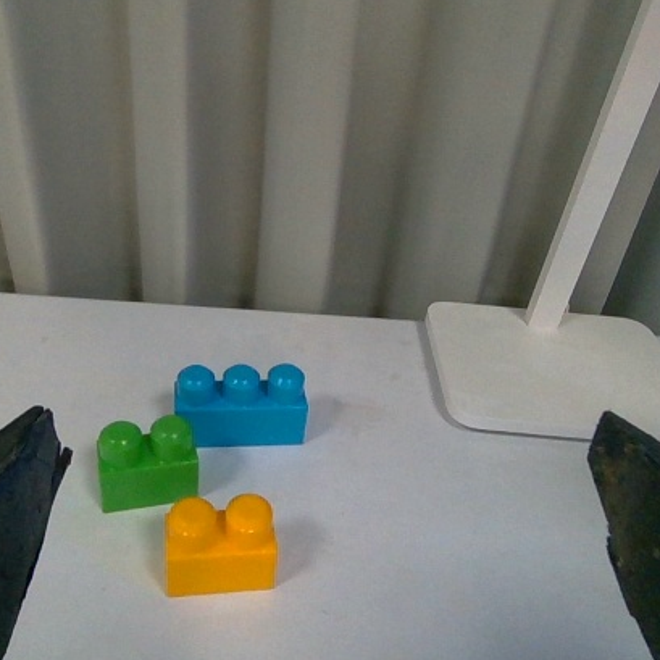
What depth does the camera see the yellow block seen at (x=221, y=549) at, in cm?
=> Around 36.7 centimeters.
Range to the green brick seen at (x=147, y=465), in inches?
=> Around 16.3 inches.
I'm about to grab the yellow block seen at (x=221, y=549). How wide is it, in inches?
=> Around 2.5 inches.
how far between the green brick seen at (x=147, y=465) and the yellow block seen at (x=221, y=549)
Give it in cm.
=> Around 7.9 centimeters.
